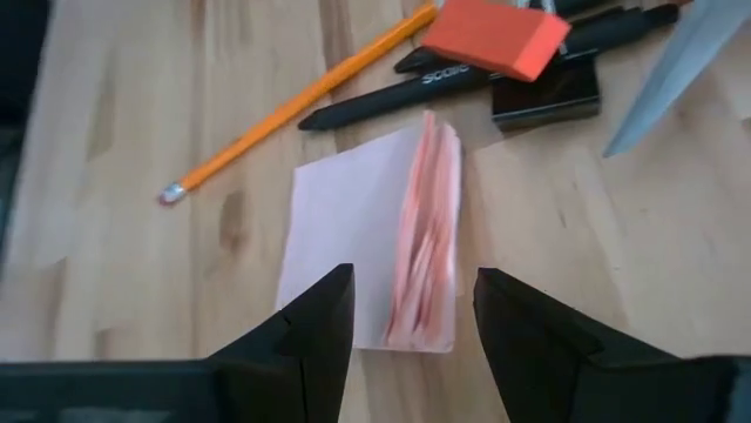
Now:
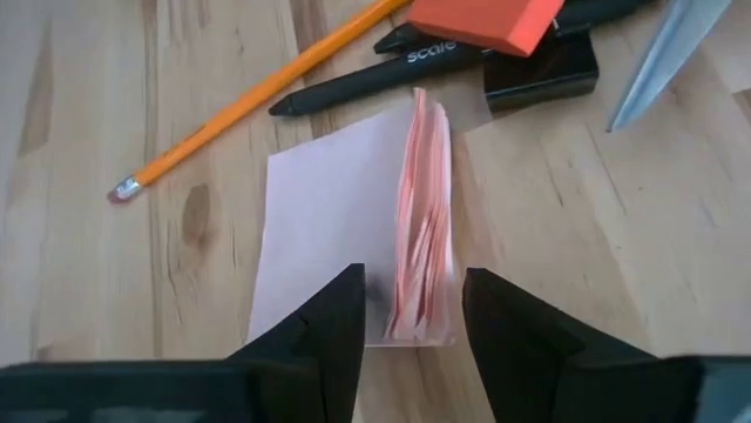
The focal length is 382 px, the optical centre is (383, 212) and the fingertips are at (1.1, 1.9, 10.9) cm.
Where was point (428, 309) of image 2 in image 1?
[426, 316]
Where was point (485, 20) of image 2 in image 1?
[493, 46]
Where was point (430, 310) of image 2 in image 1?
[427, 318]
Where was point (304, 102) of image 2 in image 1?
[327, 119]
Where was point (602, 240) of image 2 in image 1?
[602, 261]
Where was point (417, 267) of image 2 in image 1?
[417, 276]
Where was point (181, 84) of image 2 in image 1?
[223, 97]
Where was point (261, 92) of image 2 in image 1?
[291, 108]
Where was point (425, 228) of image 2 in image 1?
[427, 241]
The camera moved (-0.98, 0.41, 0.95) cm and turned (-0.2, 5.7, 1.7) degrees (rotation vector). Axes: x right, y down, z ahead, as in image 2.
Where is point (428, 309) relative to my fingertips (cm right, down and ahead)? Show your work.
Match in image 1: (426, 316)
Lens distortion: small
With the camera's turn undone = (426, 316) rotated by (0.2, -5.7, -1.7) degrees = (391, 313)
Shift in x = 391 - 428 = -37 px
Pixels from centre = 391 - 383 = 8 px
Depth = (focal length × move right - pixels from centre × move ahead) / shift = (382 × (-0.98) - 8 × 0.95) / (-37) = (-374.36 - 7.6) / (-37) = -381.96 / (-37) = 10.3 cm
Right of the camera = (x - centre x) × depth / focal length = (428 - 383) × 10.3 / 382 = 1.2 cm
Down from the camera = (y - centre y) × depth / focal length = (309 - 212) × 10.3 / 382 = 2.6 cm
From the fingertips = (right, down, depth) - fingertips = (1.2, 2.6, 10.3) - (1.1, 1.9, 10.9) = (0.1, 0.7, -0.6) cm
Would the fingertips close on that exact spot? yes
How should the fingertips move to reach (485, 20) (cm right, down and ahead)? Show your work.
Match in image 1: (493, 46)
Lens distortion: small
With the camera's turn undone = (493, 46) rotated by (0.2, -5.7, -1.7) degrees = (448, 46)
Shift in x = 448 - 485 = -37 px
Pixels from centre = 448 - 383 = 65 px
Depth = (focal length × move right - pixels from centre × move ahead) / shift = (382 × (-0.98) - 65 × 0.95) / (-37) = (-374.36 - 61.75) / (-37) = -436.11 / (-37) = 11.8 cm
Right of the camera = (x - centre x) × depth / focal length = (485 - 383) × 11.8 / 382 = 3.2 cm
Down from the camera = (y - centre y) × depth / focal length = (20 - 212) × 11.8 / 382 = -5.9 cm
From the fingertips = (right, down, depth) - fingertips = (3.2, -5.9, 11.8) - (1.1, 1.9, 10.9) = (2.1, -7.8, 0.9) cm
Would the fingertips close on that exact spot? no
